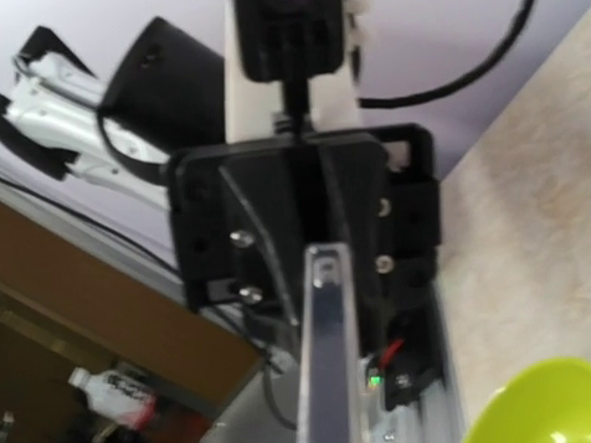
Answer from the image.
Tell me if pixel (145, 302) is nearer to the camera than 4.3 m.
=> Yes
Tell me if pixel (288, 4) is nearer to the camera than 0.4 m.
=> Yes
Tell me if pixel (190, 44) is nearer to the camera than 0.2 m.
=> No
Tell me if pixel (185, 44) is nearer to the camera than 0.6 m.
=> Yes
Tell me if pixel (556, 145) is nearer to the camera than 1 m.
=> Yes
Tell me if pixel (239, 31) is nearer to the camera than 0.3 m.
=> Yes
